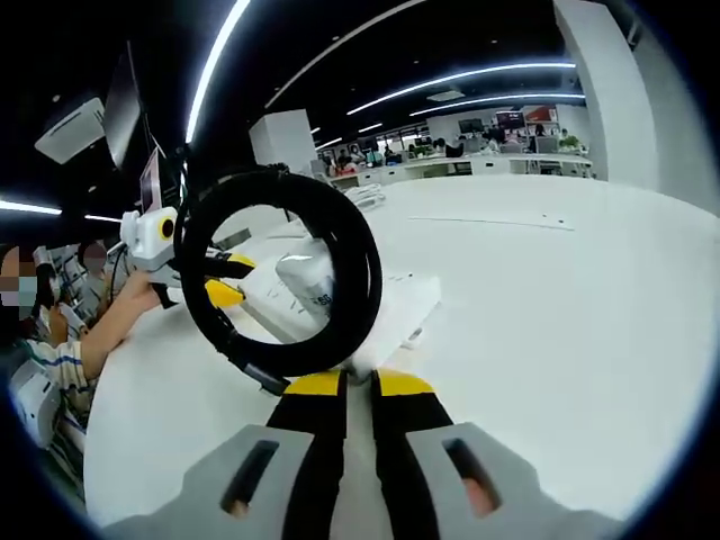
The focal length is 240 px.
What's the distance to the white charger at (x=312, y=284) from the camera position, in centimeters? The camera is 9.9 cm from the white charger at (x=312, y=284).
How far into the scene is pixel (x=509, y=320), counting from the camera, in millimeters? Approximately 134 mm.
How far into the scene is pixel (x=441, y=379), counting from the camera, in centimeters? Roughly 11.3 cm from the viewpoint.
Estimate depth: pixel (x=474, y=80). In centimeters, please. Estimated at 342.5 cm.
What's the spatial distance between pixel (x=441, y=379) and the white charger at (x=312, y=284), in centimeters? Best guess: 8.5 cm.
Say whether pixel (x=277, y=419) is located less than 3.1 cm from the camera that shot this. no
